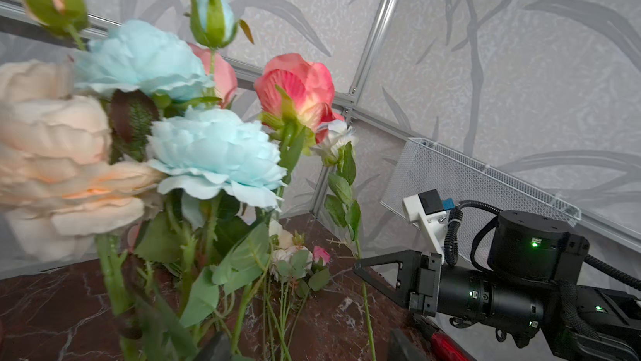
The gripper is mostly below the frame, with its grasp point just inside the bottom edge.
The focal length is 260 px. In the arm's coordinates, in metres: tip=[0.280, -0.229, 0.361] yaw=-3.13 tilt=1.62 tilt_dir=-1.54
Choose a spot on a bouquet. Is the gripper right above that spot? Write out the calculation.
Bouquet: pixel (89, 185)
Where the gripper would land: below the image
Gap right in the image: about -0.102 m
Gap up in the image: about 0.038 m
Image right, in the arm's axes = (cos(yaw), sin(yaw)) = (cos(-3.13), sin(-3.13)) = (-1.000, -0.012)
Image up, in the arm's axes = (-sin(yaw), cos(yaw)) = (0.012, -1.000)
Move = gap right * image right + gap up * image up = -0.102 * (-1.000, -0.012) + 0.038 * (0.012, -1.000) = (0.102, -0.037) m
Target = tip + move = (0.280, -0.229) + (0.102, -0.037) = (0.382, -0.266) m
Distance to move = sqrt(0.102^2 + (-0.037)^2) = 0.109 m
Lined up (within 0.02 m)? 0.109 >= 0.02, so no
